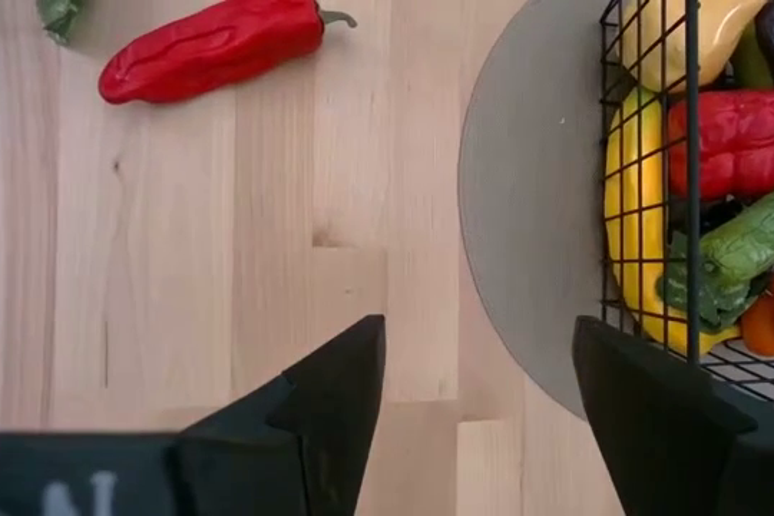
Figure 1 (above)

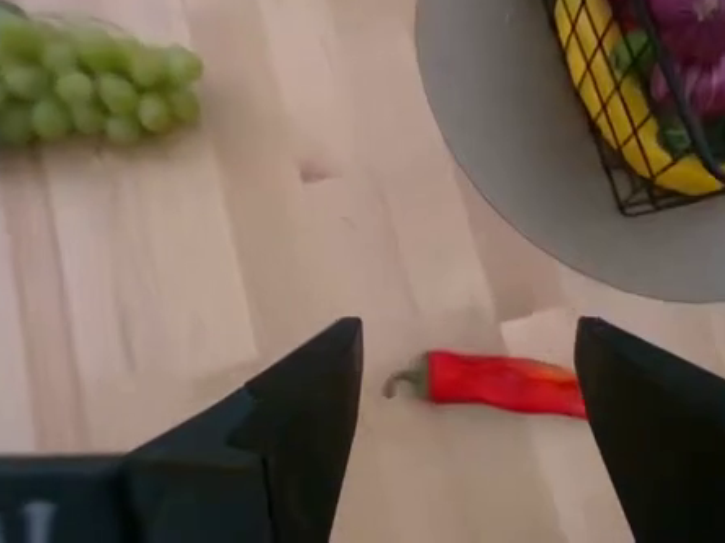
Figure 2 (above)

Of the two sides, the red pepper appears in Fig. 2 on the right.
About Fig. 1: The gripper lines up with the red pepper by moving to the left.
